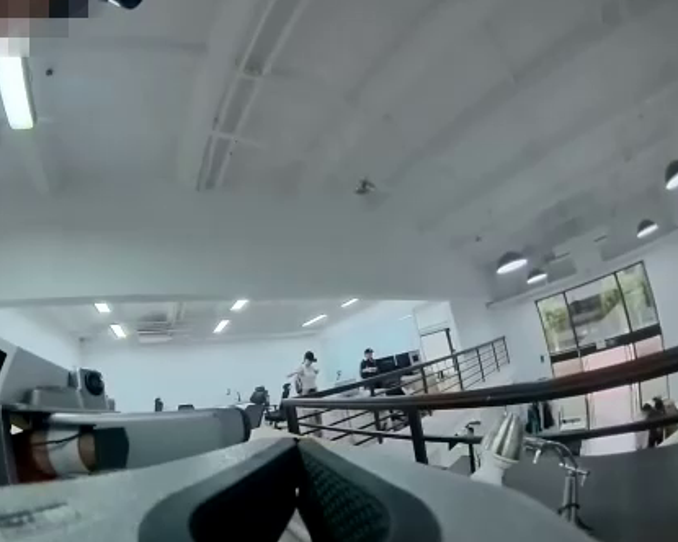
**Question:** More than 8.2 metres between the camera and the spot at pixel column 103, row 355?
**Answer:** no

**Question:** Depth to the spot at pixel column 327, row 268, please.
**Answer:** 3.13 metres

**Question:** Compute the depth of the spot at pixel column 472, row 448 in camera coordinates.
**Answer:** 0.66 metres

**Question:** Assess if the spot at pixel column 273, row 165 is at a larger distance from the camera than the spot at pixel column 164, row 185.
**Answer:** yes

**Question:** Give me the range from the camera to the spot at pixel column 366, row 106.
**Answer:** 2.43 metres

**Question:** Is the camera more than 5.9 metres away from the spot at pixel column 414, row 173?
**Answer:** no

